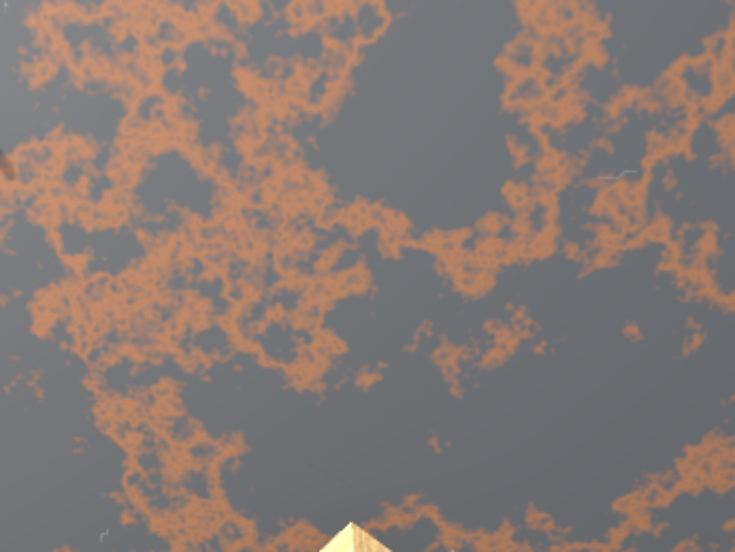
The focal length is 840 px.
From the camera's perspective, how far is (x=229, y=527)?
0.696ft

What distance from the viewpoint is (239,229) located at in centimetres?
18.6

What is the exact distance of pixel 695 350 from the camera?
0.204m

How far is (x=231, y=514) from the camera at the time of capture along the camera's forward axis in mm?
211

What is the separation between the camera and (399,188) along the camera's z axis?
0.186 m

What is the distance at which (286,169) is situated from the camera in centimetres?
18.2

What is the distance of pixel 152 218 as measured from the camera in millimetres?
184

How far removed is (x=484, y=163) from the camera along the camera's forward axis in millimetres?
185

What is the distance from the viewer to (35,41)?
0.169 m
